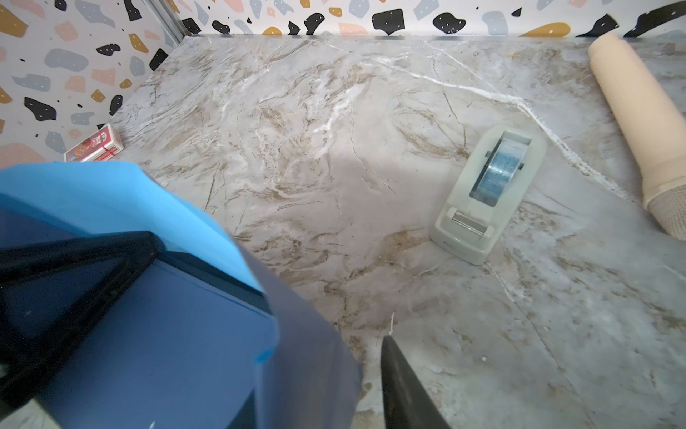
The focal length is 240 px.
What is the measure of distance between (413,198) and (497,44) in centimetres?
26.9

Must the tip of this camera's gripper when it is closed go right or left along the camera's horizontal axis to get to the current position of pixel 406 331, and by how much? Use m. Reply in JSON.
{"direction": "right", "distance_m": 0.061}

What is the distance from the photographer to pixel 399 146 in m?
0.301

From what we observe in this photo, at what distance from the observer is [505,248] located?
223 millimetres

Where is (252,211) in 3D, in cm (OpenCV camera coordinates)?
(-10.8, 0.0, 30.3)

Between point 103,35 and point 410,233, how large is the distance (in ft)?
2.333

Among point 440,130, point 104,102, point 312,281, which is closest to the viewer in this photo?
point 312,281

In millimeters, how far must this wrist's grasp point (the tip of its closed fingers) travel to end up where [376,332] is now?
135

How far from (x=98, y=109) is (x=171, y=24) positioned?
25.3cm

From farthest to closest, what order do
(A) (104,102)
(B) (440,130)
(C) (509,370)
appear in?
(A) (104,102), (B) (440,130), (C) (509,370)

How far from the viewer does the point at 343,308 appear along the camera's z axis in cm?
22.9

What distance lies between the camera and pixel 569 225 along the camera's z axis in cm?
22.0

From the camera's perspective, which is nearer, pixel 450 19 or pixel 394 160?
pixel 394 160

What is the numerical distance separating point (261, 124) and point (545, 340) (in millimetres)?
405

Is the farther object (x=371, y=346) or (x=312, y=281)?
(x=312, y=281)

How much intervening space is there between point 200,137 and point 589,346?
50.9 centimetres

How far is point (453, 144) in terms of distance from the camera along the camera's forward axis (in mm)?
285

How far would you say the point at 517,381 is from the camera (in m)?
0.180

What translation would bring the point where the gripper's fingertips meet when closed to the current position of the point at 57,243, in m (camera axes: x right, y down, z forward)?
(-0.125, -0.037, 0.013)

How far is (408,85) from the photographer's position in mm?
345

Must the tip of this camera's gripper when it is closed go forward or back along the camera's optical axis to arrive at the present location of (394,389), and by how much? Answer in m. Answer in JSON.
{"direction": "back", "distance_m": 0.024}

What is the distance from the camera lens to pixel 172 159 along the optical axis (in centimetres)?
38.1

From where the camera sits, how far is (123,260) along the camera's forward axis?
127 mm

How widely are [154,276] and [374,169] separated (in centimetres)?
23.1

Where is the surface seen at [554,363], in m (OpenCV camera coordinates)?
(0.163, 0.107, 0.180)

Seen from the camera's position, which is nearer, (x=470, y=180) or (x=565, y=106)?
(x=470, y=180)

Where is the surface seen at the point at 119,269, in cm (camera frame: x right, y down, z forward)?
(-11.5, 2.8, 12.7)
